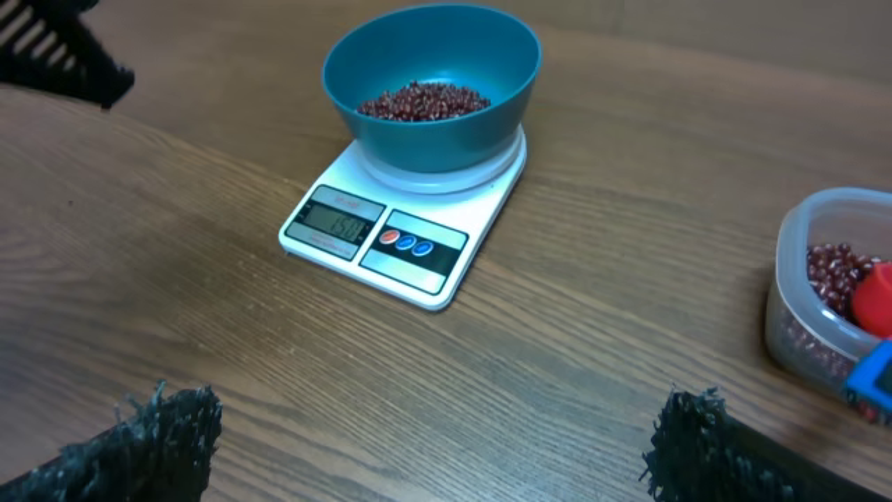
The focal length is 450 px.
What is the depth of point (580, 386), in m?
0.283
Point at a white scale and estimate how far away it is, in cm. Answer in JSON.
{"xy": [388, 223], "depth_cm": 35.3}
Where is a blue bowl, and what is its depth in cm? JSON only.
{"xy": [456, 43], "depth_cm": 40.7}
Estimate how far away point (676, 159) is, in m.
0.401
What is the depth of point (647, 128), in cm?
43.0
